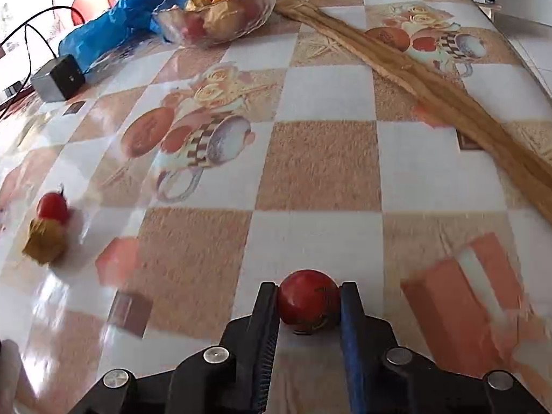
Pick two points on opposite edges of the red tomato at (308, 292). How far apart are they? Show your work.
Real span ~ 2.3 cm
Opposite edges: (308, 269), (308, 334)
Span in pixels = 334 - 269 = 65 px
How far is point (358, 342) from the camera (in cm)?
8.2
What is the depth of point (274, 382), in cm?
11.2
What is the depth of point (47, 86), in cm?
26.2
